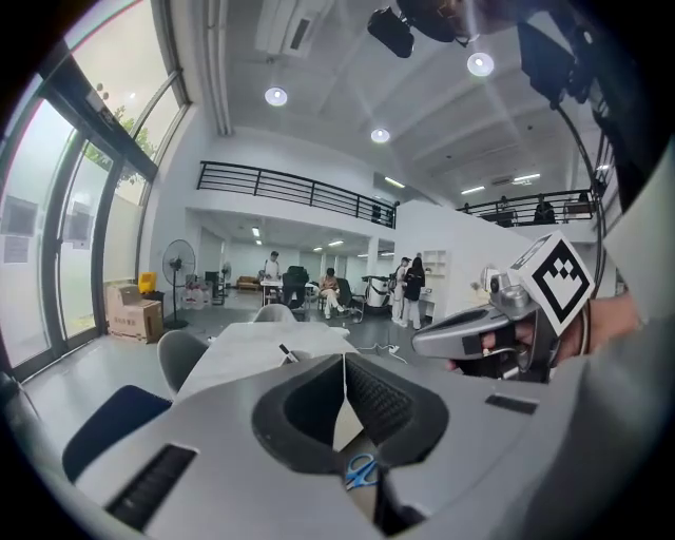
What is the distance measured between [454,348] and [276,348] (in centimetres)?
72.0

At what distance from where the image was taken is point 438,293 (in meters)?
3.472

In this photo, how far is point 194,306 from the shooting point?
275.2 cm

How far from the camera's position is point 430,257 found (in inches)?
145.53

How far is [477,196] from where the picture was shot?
5854 millimetres

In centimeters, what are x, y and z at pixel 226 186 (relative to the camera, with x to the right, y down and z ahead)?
(-278.7, -213.3, 316.6)

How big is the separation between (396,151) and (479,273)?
4.983 m

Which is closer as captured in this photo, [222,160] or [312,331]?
[312,331]

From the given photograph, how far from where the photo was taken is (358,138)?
169.57 inches

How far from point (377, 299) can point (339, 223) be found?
225.7 centimetres

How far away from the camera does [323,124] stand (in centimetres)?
382.9

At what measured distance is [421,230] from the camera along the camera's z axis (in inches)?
157.91

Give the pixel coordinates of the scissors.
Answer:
(363, 470)

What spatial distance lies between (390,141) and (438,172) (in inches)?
97.55

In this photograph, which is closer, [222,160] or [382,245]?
[222,160]

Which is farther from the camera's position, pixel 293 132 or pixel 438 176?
pixel 438 176

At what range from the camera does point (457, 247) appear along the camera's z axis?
3.170 m

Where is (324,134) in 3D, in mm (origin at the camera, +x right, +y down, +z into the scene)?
(-439, -4169, 3906)
